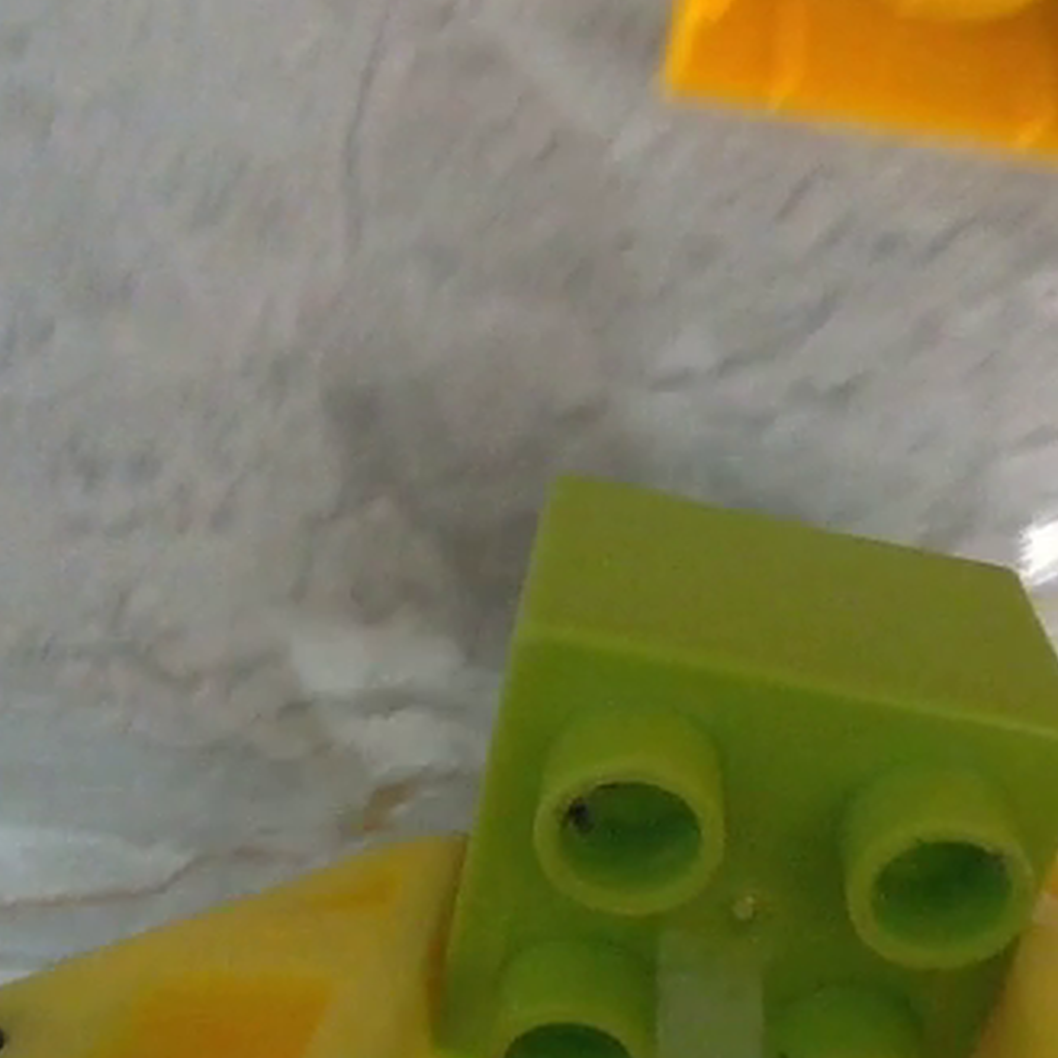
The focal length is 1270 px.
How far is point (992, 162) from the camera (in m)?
0.090
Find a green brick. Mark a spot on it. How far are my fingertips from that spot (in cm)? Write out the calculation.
Where the fingertips would meet: pixel (705, 907), depth ≈ 9.3 cm
Green brick: pixel (789, 766), depth ≈ 7.1 cm
Ahead = object depth - fingertip depth = 7.1 - 9.3 = -2.2 cm
Right of the fingertips ≈ 0.4 cm
Down from the fingertips ≈ -1.6 cm
Distance = √(ahead² + right² + down²) = √((-2.2)² + 0.4² + (-1.6)²) = 2.7 cm
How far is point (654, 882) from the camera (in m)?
0.069
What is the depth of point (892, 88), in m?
0.078
